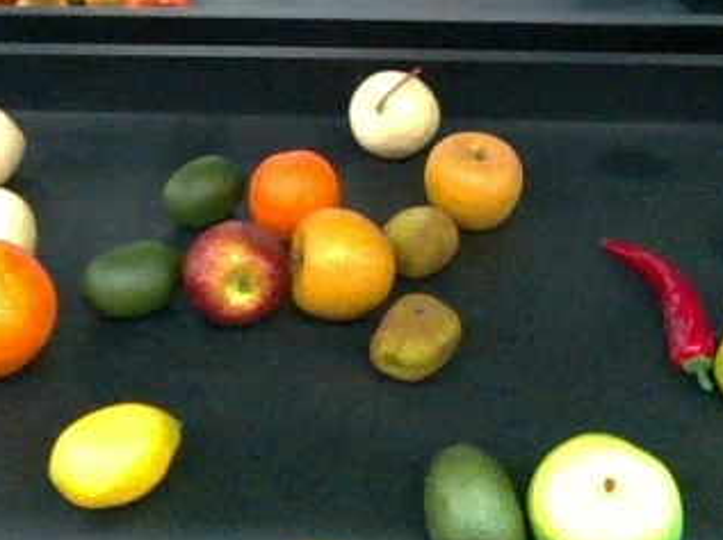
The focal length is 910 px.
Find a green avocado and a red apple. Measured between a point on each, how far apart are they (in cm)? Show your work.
Green avocado: pixel (128, 279), depth ≈ 69.0 cm
Red apple: pixel (236, 274), depth ≈ 67.1 cm
Difference in the image plane ≈ 8.2 cm
Depth difference = 69.0 − 67.1 = 1.9 cm
Total distance = √(difference in the image plane² + depth difference²) = √(8.2² + 1.9²) = 8.4 cm
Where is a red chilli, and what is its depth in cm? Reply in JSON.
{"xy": [667, 301], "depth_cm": 69.6}
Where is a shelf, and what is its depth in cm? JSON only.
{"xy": [598, 176], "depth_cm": 87.7}
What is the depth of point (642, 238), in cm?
79.9
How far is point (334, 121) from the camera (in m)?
0.967
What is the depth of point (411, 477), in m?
0.582
